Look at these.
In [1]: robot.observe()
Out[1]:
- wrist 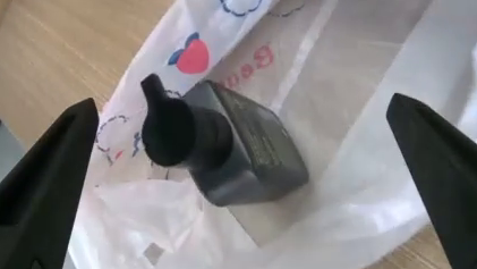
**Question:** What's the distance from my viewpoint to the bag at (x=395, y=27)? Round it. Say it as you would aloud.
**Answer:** ten inches

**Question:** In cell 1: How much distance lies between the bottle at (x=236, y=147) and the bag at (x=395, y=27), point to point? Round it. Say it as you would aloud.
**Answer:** six inches

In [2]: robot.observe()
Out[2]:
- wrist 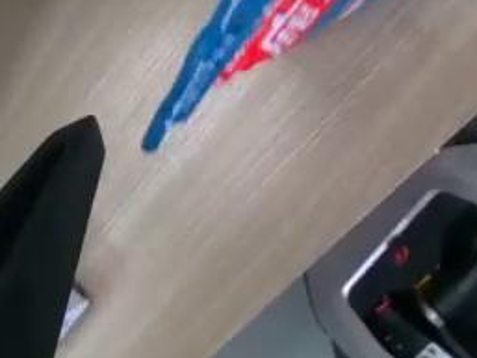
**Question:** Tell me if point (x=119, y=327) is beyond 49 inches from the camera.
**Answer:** no

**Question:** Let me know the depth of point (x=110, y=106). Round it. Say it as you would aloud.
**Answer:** nineteen inches

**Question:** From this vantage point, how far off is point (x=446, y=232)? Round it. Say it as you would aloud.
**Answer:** thirty-eight inches

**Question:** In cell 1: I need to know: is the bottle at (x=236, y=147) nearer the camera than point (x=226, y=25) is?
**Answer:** yes

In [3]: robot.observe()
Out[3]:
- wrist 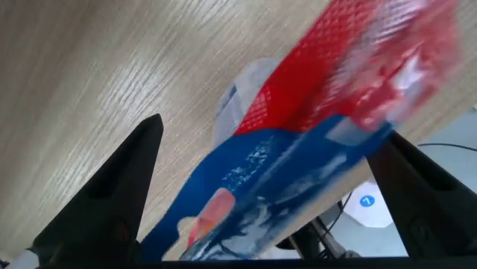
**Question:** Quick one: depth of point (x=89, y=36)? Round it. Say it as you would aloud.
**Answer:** eight inches

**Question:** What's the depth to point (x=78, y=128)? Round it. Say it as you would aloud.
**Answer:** ten inches

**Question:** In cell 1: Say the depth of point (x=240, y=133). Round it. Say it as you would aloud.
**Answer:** seven inches

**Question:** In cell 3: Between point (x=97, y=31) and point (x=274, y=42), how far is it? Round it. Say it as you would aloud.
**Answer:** six inches

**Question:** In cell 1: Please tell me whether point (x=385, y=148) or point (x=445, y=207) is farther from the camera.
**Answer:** point (x=385, y=148)

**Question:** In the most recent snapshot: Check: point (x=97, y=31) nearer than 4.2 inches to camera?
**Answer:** no

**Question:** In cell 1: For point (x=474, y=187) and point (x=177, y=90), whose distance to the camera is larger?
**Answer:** point (x=177, y=90)

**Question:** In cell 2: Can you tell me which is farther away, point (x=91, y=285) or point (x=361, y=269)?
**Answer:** point (x=361, y=269)

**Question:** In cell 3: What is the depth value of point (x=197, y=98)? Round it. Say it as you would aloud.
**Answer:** nine inches

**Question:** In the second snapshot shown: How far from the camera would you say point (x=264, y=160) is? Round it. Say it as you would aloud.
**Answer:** seventeen inches

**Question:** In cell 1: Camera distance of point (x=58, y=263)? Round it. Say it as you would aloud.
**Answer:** three inches

